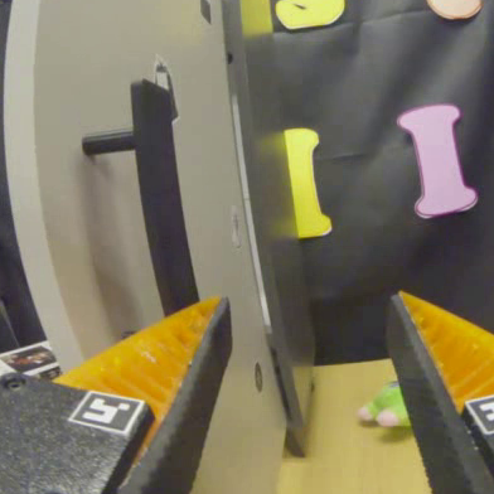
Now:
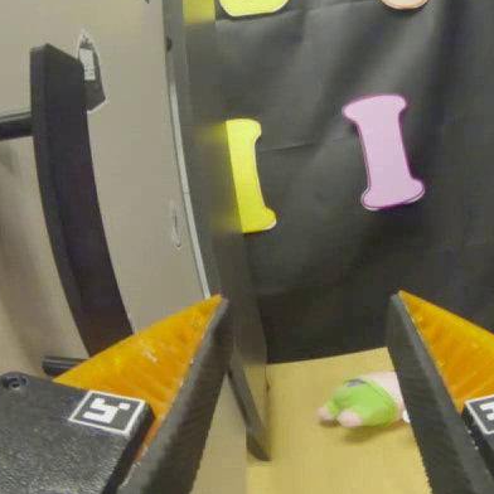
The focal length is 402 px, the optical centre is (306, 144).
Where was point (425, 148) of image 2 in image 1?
[479, 157]
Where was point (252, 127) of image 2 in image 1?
[310, 137]
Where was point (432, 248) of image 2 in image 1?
[484, 257]
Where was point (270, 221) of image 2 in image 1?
[325, 227]
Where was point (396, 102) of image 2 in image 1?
[450, 112]
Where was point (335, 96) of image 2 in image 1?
[390, 106]
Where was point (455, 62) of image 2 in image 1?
out of view
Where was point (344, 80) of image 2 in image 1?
[399, 90]
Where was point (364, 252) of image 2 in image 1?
[417, 259]
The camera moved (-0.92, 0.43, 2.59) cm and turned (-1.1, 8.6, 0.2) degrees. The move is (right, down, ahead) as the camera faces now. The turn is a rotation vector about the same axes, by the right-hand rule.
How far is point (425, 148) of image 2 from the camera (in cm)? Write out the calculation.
Match in image 1: (479, 157)
Lens distortion: too large to triangulate
Depth ~ 91.8 cm
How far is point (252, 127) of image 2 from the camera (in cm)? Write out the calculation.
Match in image 1: (310, 137)
Lens distortion: small
Corrected for the turn = (310, 137) rotated by (1.1, -8.6, -0.2) degrees = (249, 129)
Disparity in x = 249 - 252 = -3 px, too small to triangulate
Depth ~ 95.8 cm
